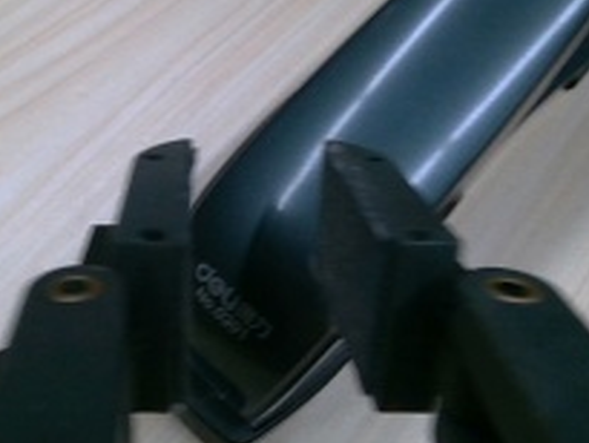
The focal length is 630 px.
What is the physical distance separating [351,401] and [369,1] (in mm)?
153

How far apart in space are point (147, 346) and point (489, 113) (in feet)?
0.310

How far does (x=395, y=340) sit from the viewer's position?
8.4 cm

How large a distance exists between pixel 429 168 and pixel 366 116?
1.7cm

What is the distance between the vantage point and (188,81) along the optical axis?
8.43 inches

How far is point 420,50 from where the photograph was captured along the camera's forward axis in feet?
0.463

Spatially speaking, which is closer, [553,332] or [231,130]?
[553,332]

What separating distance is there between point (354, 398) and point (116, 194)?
0.092 meters

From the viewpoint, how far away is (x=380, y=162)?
10.2 centimetres

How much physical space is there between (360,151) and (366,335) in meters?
0.033

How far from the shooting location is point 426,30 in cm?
14.2

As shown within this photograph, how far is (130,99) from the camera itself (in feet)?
0.678

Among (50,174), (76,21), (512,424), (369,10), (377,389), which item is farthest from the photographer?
(369,10)

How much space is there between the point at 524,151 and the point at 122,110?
0.139 m

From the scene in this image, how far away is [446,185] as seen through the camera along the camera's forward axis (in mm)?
139

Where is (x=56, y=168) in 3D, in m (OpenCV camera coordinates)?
(-0.076, -0.017, 0.190)

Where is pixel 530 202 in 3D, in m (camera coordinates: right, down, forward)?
(0.077, -0.006, 0.216)

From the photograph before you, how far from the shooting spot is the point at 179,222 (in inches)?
3.25

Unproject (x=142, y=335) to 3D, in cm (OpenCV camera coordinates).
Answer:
(-2.0, 1.5, 8.0)

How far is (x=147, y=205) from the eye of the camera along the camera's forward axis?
0.284 ft

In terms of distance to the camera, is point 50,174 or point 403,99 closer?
point 403,99

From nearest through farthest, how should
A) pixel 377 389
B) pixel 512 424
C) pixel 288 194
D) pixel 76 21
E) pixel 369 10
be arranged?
1. pixel 512 424
2. pixel 377 389
3. pixel 288 194
4. pixel 76 21
5. pixel 369 10

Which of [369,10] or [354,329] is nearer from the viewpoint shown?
[354,329]
